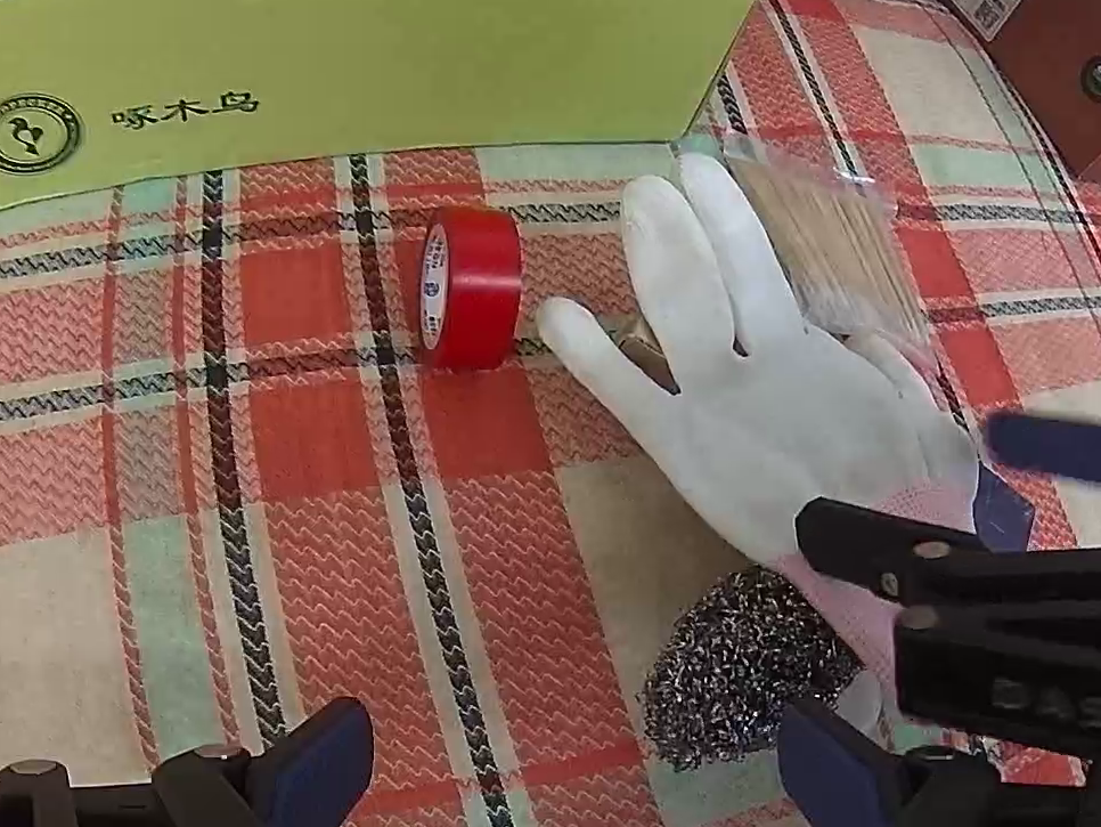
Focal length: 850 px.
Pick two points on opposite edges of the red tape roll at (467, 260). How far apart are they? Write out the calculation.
Real size ~ 4.4 cm
Edges: (470, 207), (470, 369)
Size in the image = 369 - 207 = 162 px
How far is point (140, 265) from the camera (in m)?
0.229
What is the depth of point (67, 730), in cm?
18.1
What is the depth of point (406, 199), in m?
0.261
